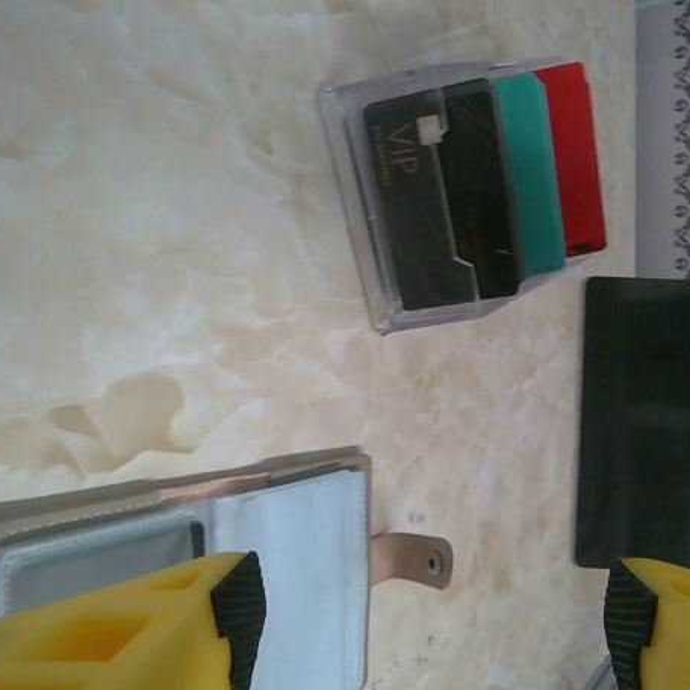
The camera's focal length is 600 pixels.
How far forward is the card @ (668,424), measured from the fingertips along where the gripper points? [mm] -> 80
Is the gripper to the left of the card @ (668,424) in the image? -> Yes.
